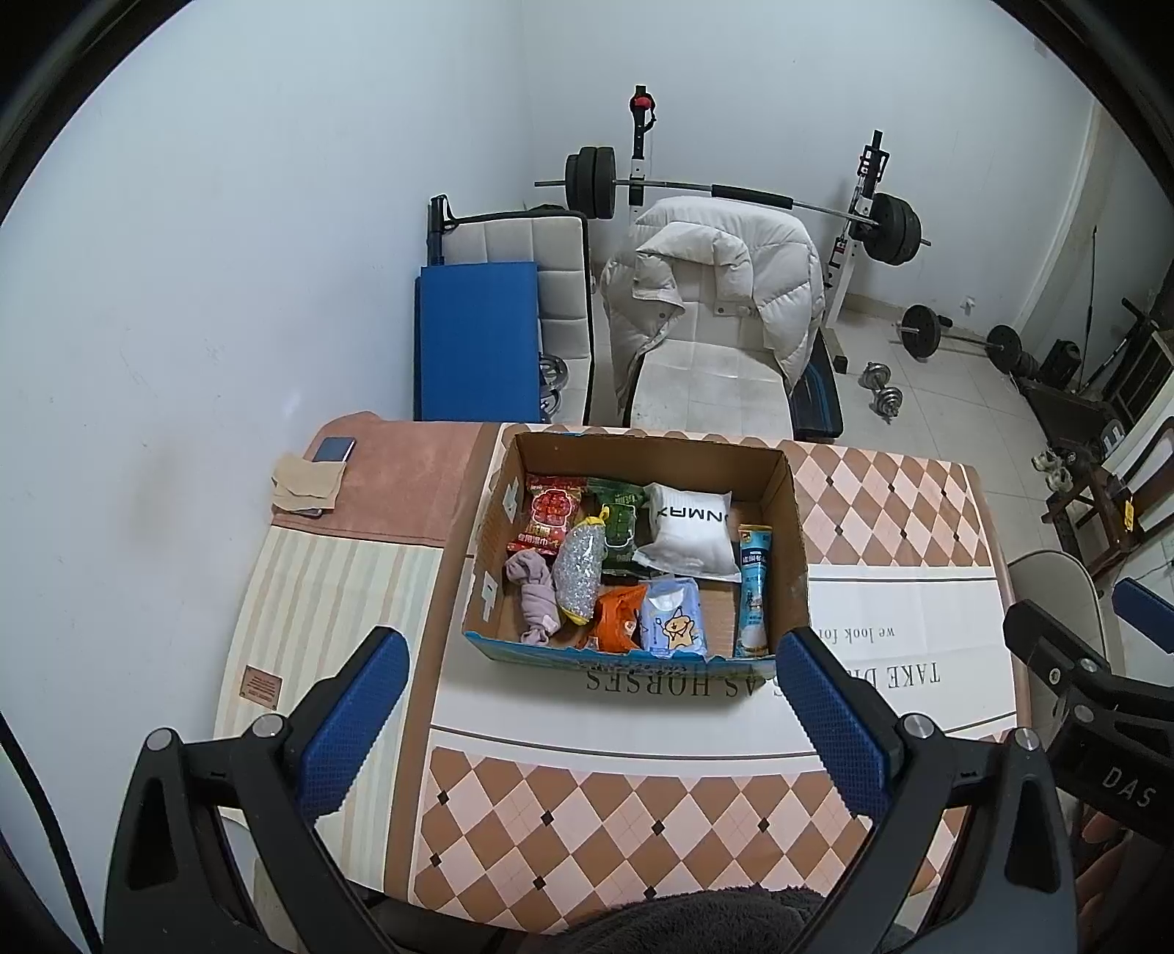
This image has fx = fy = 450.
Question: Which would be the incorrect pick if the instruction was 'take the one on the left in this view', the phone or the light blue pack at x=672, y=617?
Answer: the light blue pack

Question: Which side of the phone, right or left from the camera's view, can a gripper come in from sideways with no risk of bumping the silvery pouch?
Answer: left

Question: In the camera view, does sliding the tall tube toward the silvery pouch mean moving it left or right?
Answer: left

